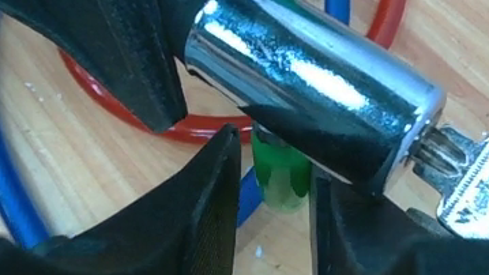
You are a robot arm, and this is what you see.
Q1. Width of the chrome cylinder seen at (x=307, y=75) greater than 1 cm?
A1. Yep

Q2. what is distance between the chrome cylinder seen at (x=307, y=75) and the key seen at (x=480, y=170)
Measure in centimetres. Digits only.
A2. 3.1

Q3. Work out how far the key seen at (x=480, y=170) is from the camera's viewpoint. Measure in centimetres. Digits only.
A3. 9.1

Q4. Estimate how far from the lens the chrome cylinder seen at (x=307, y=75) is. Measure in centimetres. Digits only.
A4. 9.0

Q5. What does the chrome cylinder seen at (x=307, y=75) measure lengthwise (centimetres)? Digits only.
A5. 4.0

